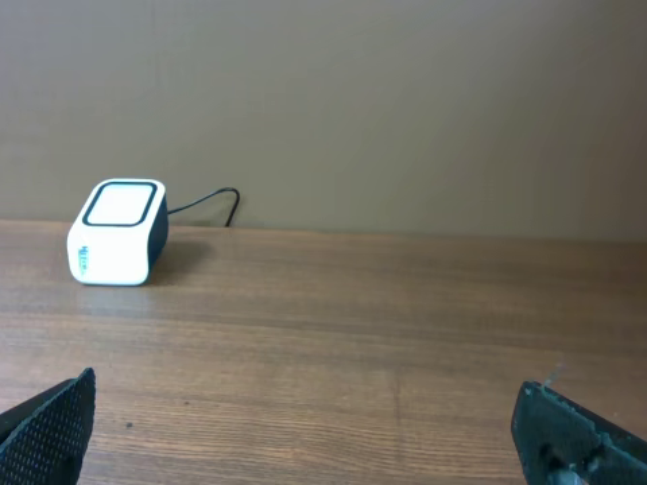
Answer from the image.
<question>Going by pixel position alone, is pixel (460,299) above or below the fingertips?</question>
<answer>above</answer>
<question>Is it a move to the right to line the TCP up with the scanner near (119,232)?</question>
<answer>no</answer>
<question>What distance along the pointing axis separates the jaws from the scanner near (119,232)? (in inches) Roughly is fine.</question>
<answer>roughly 14 inches</answer>
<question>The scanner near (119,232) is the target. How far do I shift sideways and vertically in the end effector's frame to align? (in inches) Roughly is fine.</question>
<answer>left by 8 inches / down by 5 inches</answer>
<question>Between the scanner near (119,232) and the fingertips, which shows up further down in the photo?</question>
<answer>the fingertips</answer>
